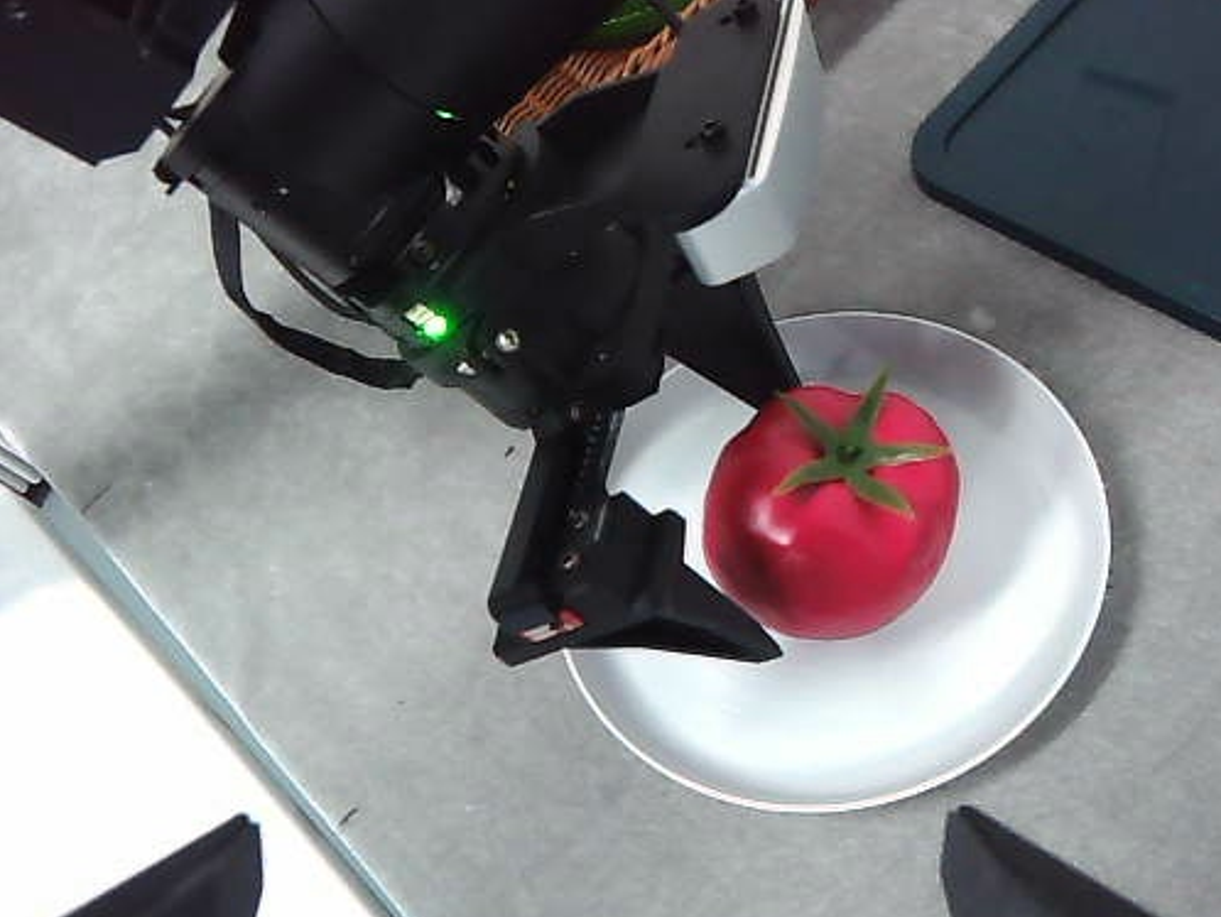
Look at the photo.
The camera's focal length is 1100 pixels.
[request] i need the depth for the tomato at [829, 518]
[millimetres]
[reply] roughly 305 mm
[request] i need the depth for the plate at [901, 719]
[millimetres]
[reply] roughly 355 mm
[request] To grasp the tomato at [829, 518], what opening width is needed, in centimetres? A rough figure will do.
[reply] roughly 7 cm
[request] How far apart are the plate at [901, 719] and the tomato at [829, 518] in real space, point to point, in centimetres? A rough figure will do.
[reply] roughly 9 cm
